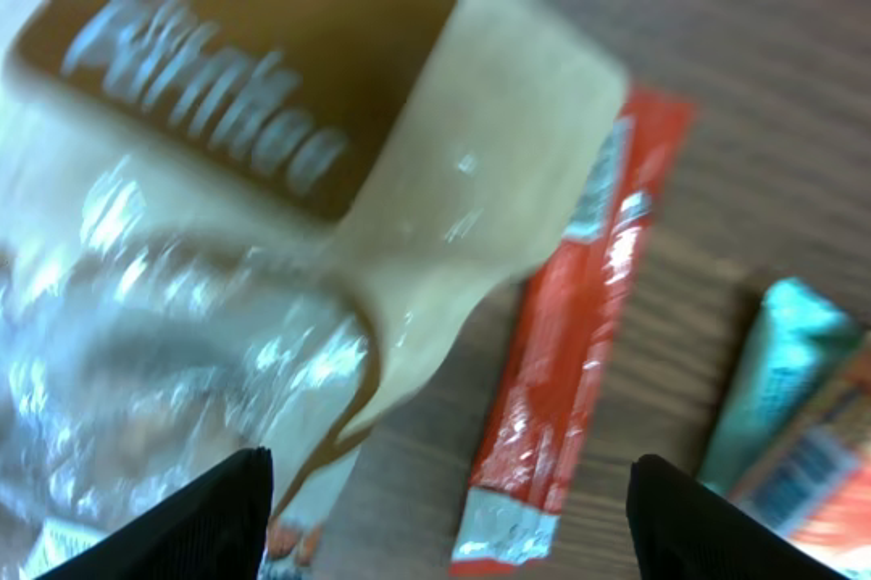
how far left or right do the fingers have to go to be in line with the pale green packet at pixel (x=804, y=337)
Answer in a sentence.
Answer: The lateral move that lines the hand up with the pale green packet at pixel (x=804, y=337) is 3.8 in to the right.
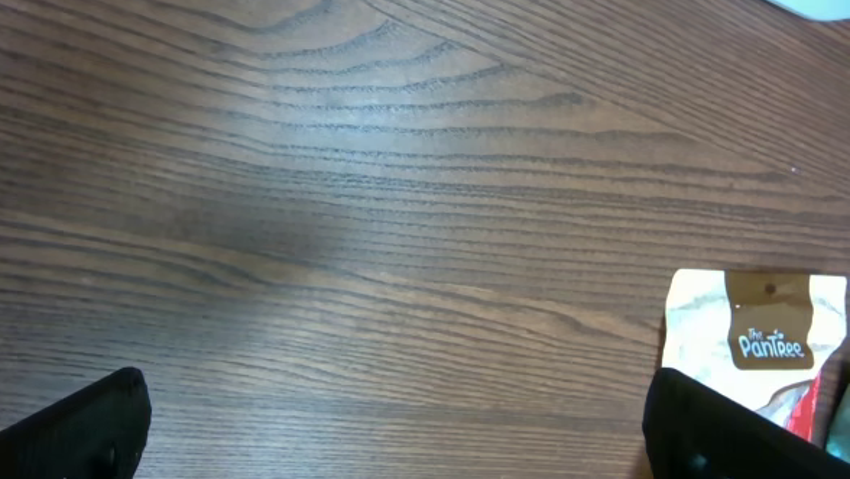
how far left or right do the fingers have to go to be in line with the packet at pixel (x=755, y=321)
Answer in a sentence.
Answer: The lateral move that lines the hand up with the packet at pixel (x=755, y=321) is 10.0 in to the right.
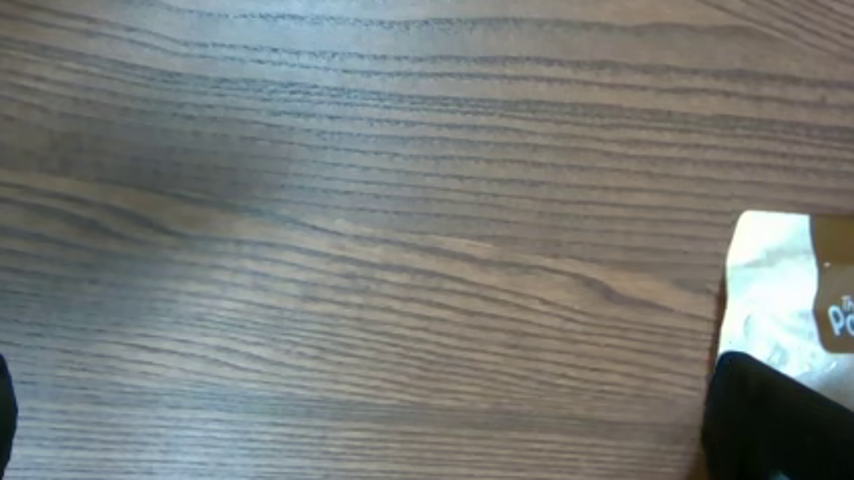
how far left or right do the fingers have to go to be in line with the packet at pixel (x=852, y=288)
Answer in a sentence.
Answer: The lateral move that lines the hand up with the packet at pixel (x=852, y=288) is 9.9 in to the right.
